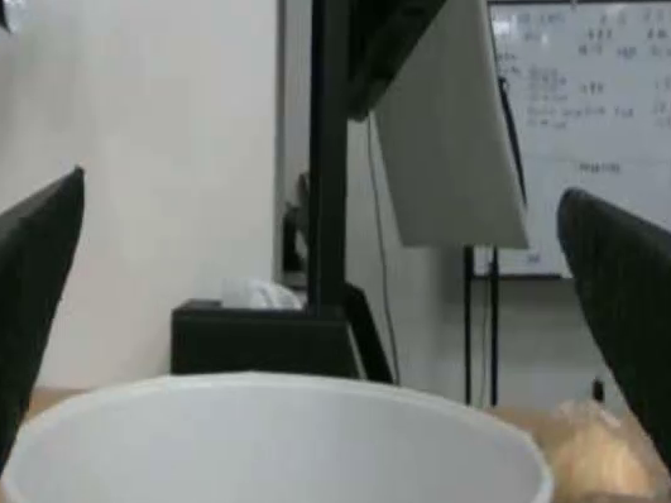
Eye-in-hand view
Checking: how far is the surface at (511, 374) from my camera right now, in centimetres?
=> 301.1
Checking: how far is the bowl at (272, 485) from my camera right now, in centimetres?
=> 36.8
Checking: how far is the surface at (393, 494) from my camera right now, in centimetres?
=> 34.6
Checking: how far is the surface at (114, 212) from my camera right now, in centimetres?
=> 79.3
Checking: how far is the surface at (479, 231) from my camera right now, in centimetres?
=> 190.6
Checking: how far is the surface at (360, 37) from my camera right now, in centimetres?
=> 101.0
